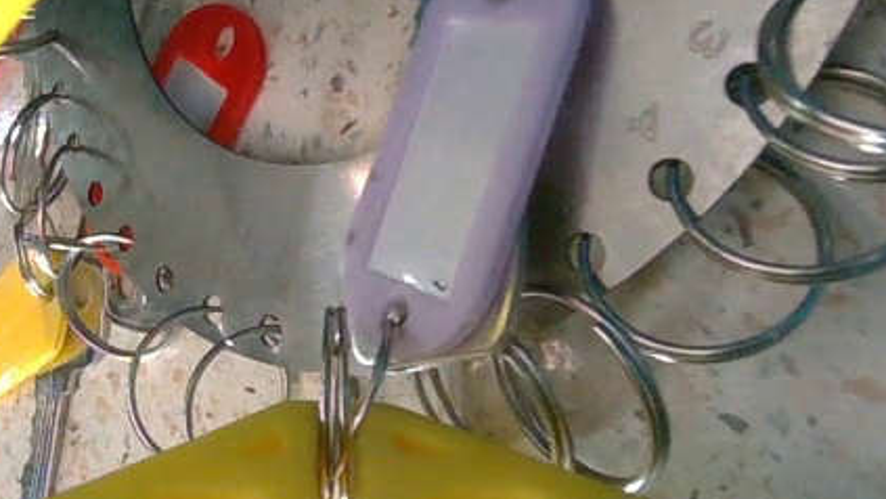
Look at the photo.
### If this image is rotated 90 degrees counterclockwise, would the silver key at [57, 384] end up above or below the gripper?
Below.

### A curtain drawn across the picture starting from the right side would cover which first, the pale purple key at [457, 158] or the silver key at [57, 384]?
The pale purple key.

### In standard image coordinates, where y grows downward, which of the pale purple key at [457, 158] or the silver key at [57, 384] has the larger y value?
The silver key.

